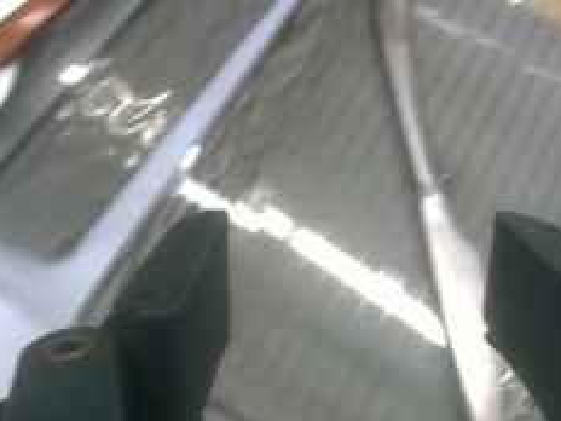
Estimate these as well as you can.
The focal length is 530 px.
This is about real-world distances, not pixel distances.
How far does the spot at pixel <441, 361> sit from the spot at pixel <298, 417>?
I get 6.3 cm.

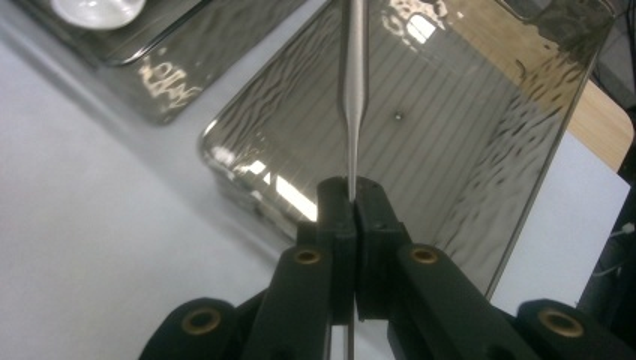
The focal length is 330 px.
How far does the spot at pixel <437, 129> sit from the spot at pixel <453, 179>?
I get 4.2 cm.

